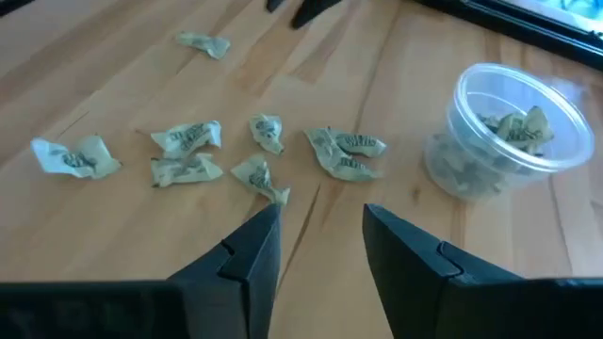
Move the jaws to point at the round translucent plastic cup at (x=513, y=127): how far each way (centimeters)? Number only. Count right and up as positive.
14.7, 0.5
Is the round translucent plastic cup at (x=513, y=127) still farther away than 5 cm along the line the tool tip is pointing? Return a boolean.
True
